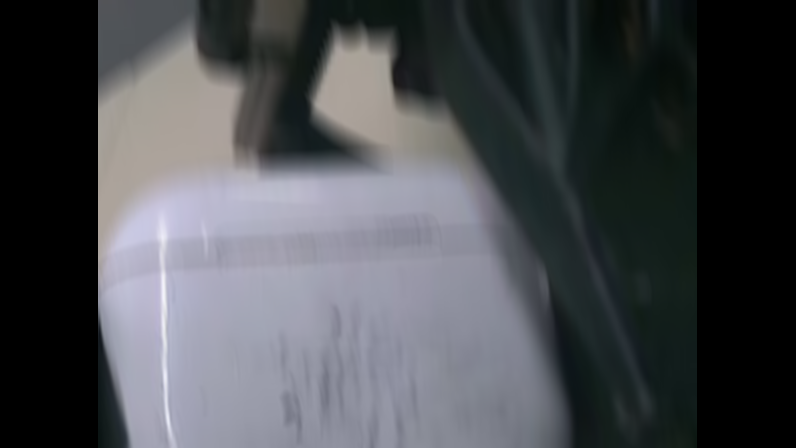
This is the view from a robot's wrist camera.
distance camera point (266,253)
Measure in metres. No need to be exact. 0.08
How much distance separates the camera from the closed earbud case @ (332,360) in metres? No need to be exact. 0.08
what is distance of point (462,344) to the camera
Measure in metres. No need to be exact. 0.08
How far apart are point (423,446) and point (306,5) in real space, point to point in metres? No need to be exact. 0.06
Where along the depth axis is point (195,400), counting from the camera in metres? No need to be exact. 0.07
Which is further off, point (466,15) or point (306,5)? point (306,5)
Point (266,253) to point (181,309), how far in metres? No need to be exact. 0.01
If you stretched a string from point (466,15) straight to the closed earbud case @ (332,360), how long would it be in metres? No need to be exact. 0.03
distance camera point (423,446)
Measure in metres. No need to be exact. 0.08
